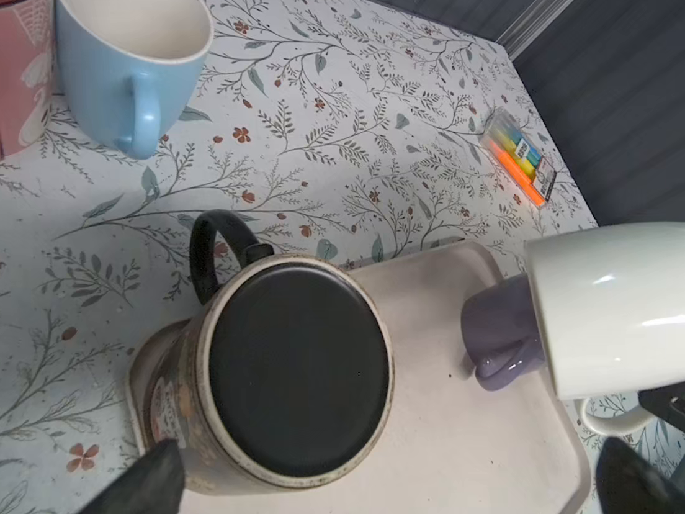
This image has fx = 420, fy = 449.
Once the photo is flipped top to bottom, which side of the frame holds the white mug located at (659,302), right or left? Answer: right
Which vertical rule-of-thirds line is the white mug nearer to: left or right? Answer: right
